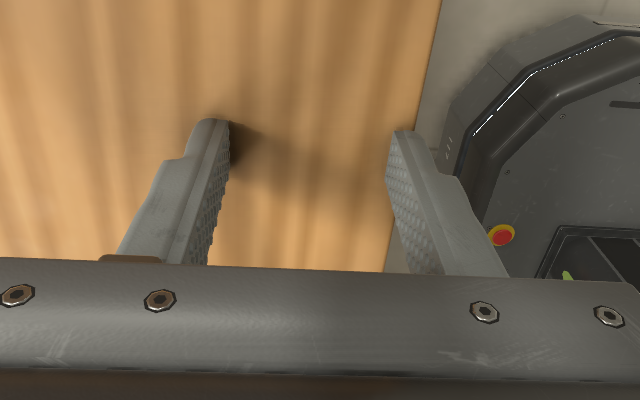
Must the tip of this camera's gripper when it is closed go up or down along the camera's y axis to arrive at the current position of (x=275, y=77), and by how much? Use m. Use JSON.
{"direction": "up", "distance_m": 0.022}

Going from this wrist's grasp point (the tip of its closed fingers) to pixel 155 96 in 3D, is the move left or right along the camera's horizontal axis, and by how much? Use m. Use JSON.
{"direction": "left", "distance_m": 0.050}

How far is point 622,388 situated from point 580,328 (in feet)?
0.034

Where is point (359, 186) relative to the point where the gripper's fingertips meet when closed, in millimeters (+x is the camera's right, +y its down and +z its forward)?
(18, 12, 9)

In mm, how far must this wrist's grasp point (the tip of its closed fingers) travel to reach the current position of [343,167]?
14

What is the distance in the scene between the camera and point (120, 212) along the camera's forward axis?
0.577 ft

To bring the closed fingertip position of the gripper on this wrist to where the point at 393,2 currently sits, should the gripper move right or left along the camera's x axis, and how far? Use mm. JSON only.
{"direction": "right", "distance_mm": 25}

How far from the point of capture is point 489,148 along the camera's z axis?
0.746 metres

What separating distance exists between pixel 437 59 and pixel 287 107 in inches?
32.49

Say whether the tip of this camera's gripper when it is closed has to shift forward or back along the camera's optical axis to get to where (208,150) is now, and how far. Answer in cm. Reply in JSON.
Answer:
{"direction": "back", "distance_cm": 2.6}

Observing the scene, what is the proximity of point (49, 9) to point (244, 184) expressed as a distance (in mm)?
79

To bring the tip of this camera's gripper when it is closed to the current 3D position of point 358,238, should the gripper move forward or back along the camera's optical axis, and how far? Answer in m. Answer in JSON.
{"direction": "forward", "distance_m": 0.023}

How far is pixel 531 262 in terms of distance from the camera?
0.862 m

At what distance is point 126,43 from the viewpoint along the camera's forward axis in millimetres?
141

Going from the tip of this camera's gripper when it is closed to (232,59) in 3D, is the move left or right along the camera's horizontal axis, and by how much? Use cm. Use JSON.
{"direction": "left", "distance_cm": 2.4}

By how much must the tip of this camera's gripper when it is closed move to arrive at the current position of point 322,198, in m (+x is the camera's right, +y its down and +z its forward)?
(0.005, 0.017, 0.012)

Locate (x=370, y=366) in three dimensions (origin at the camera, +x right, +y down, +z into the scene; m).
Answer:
(0.007, 0.023, 0.064)

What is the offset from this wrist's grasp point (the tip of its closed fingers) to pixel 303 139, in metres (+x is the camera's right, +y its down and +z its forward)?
(-0.002, -0.003, -0.002)

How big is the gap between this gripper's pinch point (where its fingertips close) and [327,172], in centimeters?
1.1

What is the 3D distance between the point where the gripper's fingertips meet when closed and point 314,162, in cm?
0.5
